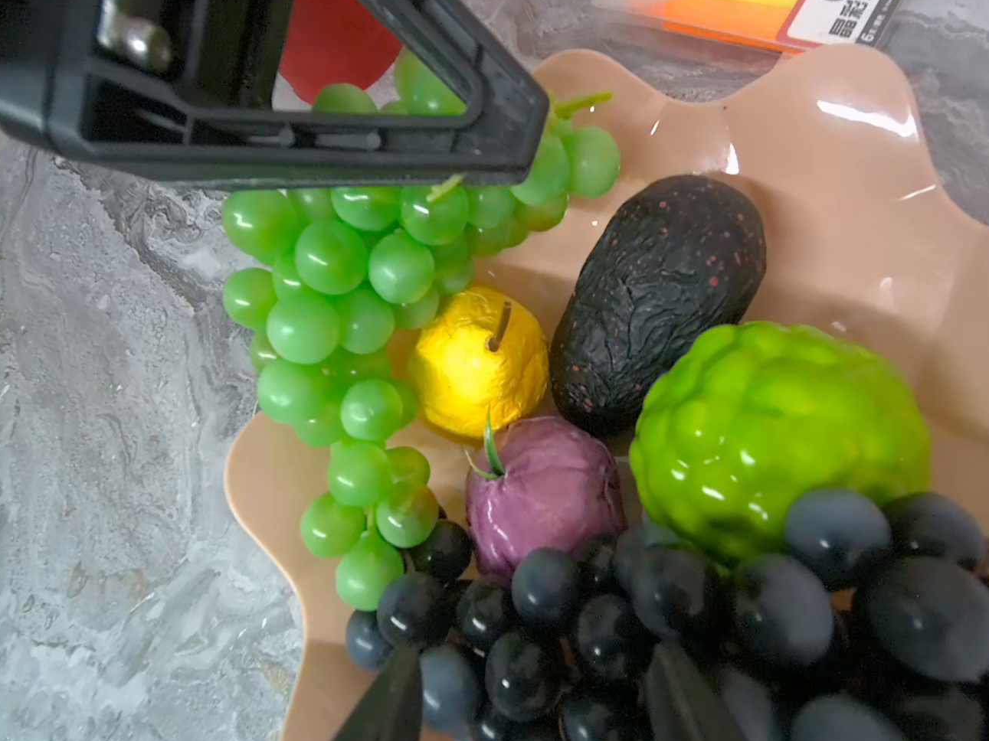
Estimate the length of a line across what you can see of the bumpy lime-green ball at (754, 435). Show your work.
Real size ≈ 6.7 cm
Opposite edges: (637, 487), (899, 373)
Apparent size = √((899 − 637)² + (487 − 373)²) = 286 px
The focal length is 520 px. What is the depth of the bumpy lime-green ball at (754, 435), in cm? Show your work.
Depth = focal length × real size / apparent size = 520 × 6.7 / 286 = 12.2 cm
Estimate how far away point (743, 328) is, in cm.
13.0
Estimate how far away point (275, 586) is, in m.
0.233
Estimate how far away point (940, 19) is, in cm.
22.3
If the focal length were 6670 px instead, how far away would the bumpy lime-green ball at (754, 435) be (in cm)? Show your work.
Depth = focal length × real size / apparent size = 6670 × 6.7 / 286 = 156.3 cm
